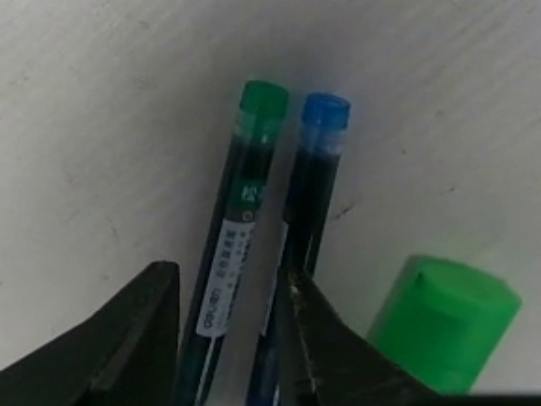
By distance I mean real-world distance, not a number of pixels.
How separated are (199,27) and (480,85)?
6.0 centimetres

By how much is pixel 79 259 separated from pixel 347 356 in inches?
3.48

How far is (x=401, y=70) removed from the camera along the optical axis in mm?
153

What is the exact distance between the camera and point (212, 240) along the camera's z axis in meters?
0.160

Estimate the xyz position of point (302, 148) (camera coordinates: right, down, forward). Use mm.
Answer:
(7, -11, 153)

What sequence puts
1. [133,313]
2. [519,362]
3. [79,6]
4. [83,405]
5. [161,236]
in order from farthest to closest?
[519,362]
[161,236]
[79,6]
[133,313]
[83,405]

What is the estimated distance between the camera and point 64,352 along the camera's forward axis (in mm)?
97

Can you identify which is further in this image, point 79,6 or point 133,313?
point 79,6

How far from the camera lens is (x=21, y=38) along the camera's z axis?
144 millimetres

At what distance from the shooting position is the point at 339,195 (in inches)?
6.47

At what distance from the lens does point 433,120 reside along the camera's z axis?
0.159 m

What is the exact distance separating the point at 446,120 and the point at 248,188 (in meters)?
0.045

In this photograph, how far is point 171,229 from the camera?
16.4cm

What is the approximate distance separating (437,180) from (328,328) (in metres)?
0.069

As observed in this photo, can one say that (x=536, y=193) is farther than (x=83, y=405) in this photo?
Yes

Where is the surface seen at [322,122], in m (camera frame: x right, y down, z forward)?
(0.011, -0.016, 0.150)

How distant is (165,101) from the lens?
0.498ft
